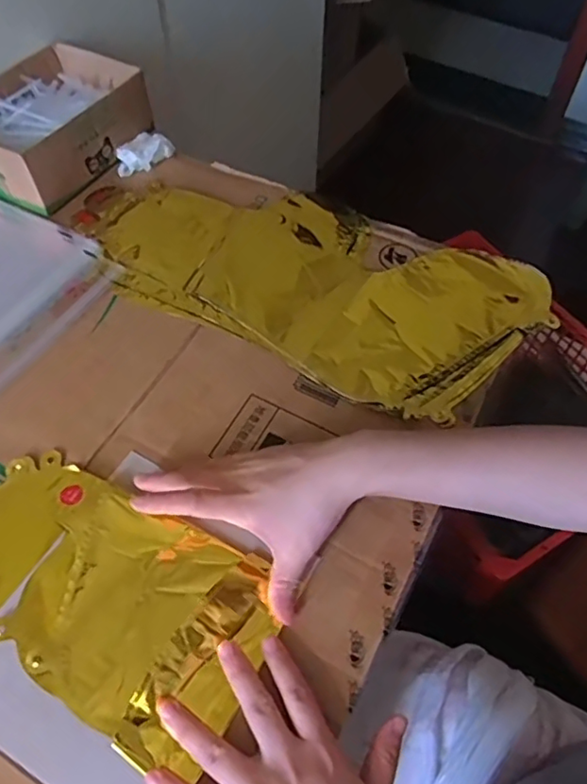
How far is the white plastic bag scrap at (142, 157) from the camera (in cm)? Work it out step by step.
Opposite edges: (117, 173), (170, 141)
Actual size: about 6.7 cm
Size in pixels = sqrt((170 - 117)^2 + (173 - 141)^2) = 62 px
Focal length: about 590 px
Distance from the camera = focal length * actual size / size in pixels = 590 * 6.7 / 62 = 63.8 cm
